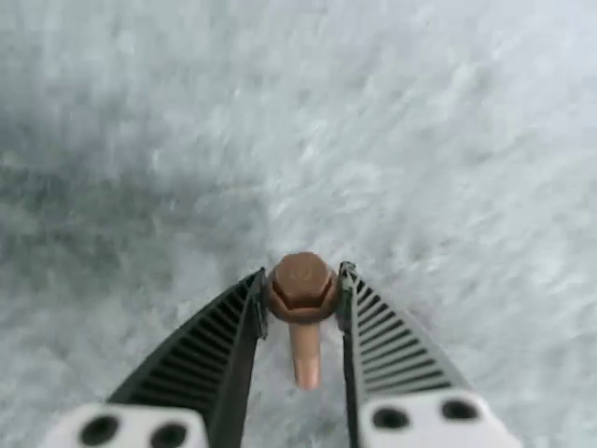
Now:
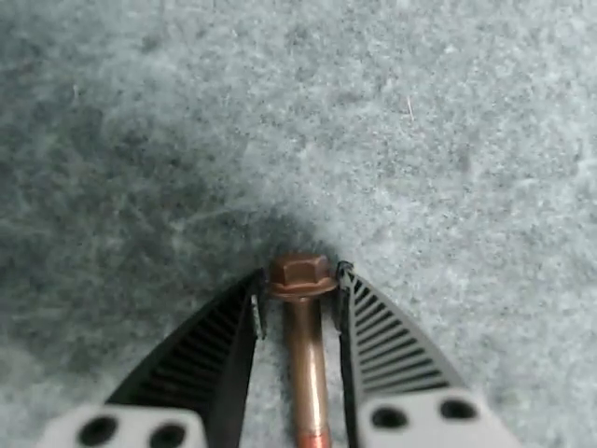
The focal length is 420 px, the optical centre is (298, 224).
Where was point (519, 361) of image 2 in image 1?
[430, 228]
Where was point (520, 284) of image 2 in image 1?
[420, 171]
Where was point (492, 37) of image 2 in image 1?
out of view
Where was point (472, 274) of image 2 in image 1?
[381, 169]
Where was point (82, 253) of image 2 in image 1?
[92, 187]
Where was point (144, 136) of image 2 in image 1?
[120, 103]
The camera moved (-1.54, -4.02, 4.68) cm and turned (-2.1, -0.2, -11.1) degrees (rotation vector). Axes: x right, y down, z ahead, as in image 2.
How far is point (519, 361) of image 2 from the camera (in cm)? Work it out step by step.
Match in image 1: (430, 228)
Lens distortion: small
With the camera's turn undone = (430, 228) rotated by (2.1, 0.2, 11.1) degrees = (430, 238)
Shift in y = 238 - 361 = -123 px
Pixels from centre = 238 - 224 = 14 px
Depth = (focal length × move down - pixels from centre × move ahead) / shift = (420 × (-4.02) - 14 × 4.68) / (-123) = (-1688.4 - 65.52) / (-123) = -1753.92 / (-123) = 14.3 cm
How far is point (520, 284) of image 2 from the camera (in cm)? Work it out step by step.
Match in image 1: (420, 171)
Lens distortion: small
With the camera's turn undone = (420, 171) rotated by (2.1, 0.2, 11.1) degrees = (432, 180)
Shift in y = 180 - 284 = -104 px
Pixels from centre = 180 - 224 = -44 px
Depth = (focal length × move down - pixels from centre × move ahead) / shift = (420 × (-4.02) - (-44) × 4.68) / (-104) = (-1688.4 - (-205.92)) / (-104) = -1482.48 / (-104) = 14.3 cm
